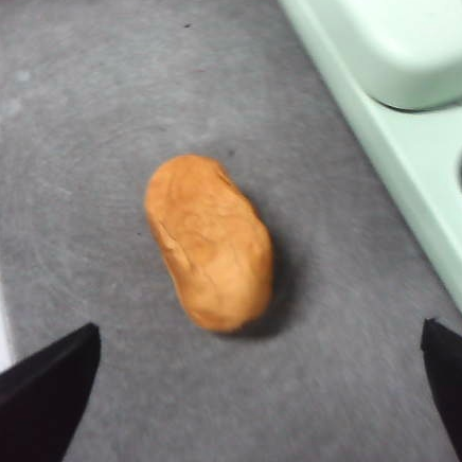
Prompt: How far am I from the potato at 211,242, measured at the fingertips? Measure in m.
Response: About 0.098 m

